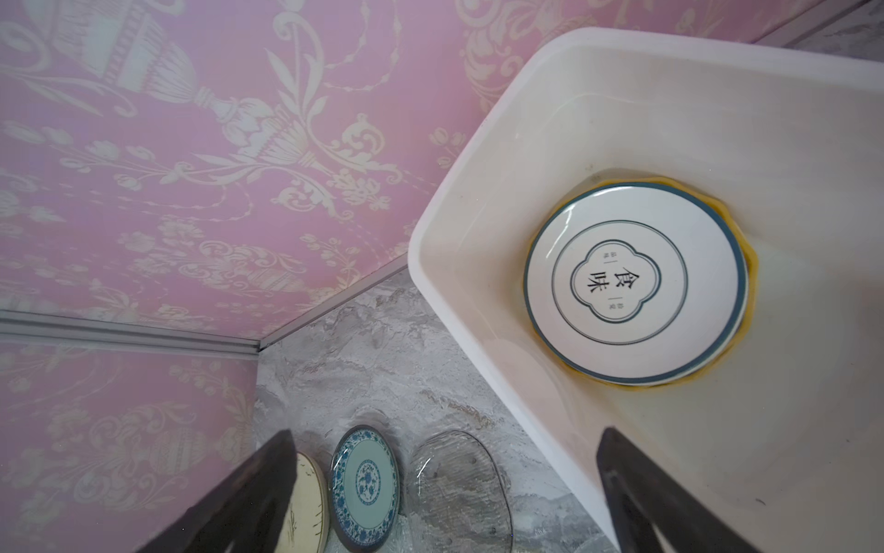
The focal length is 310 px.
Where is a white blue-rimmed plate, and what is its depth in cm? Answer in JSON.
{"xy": [636, 283], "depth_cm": 29.3}
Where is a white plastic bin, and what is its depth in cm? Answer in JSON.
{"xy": [759, 123], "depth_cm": 19.2}
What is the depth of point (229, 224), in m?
0.43
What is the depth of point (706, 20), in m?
0.31
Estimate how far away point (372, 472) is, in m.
0.46
